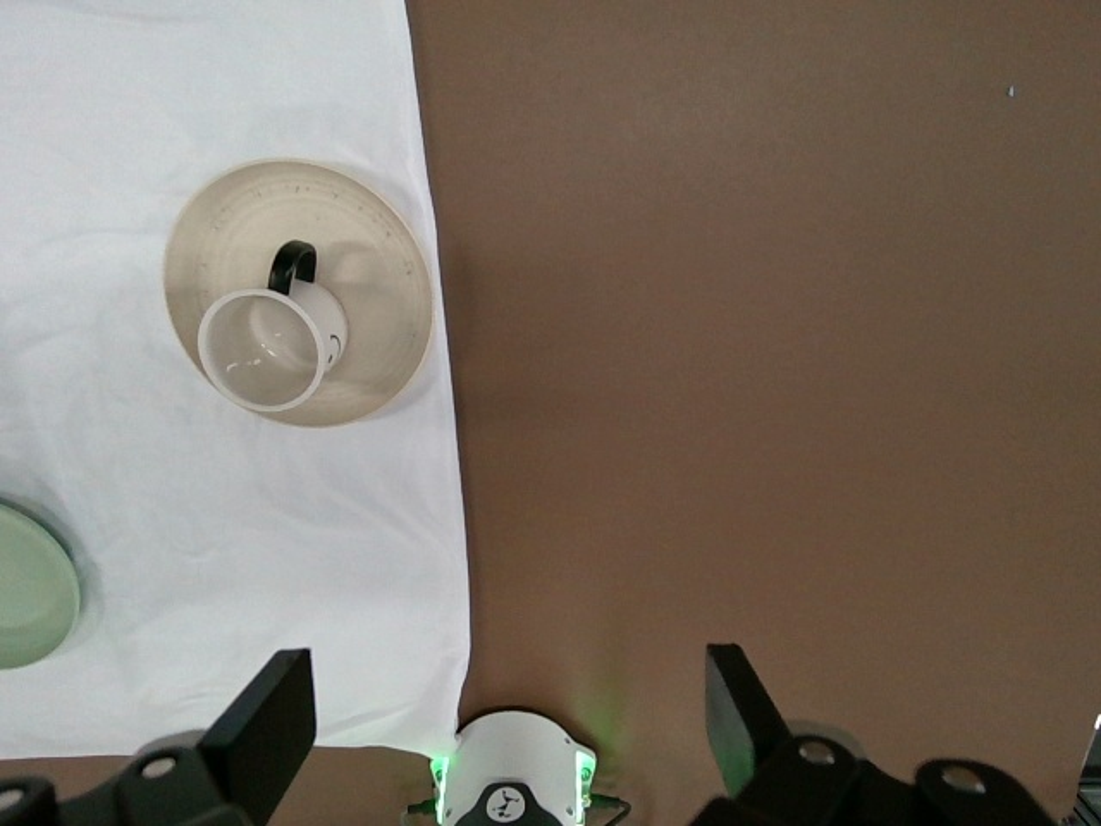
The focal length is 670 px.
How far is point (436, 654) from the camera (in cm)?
69.7
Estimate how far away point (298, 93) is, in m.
0.523
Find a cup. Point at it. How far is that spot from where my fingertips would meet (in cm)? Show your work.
Where the fingertips would meet: pixel (511, 658), depth: about 16.4 cm
Cup: pixel (269, 343), depth: about 58.4 cm
Ahead = object depth - fingertip depth = 58.4 - 16.4 = 42.0 cm
Right of the fingertips: about -24.1 cm
Down from the fingertips: about -12.3 cm
Distance = sqrt(ahead^2 + right^2 + down^2) = sqrt(42.0^2 + (-24.1)^2 + (-12.3)^2) = 50.0 cm
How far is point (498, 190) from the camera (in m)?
0.551
